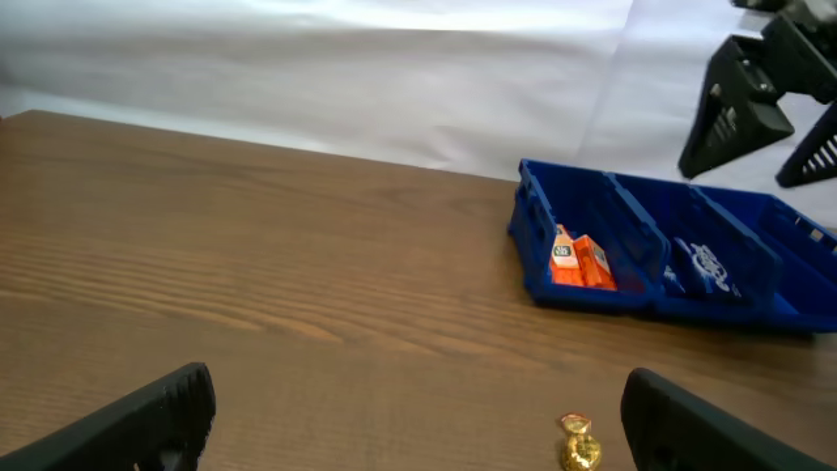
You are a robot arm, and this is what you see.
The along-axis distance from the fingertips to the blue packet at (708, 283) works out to 26 centimetres.
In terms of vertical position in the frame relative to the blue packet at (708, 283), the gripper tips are further down.
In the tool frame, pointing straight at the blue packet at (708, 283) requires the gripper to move down.
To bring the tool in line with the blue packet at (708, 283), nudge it right.
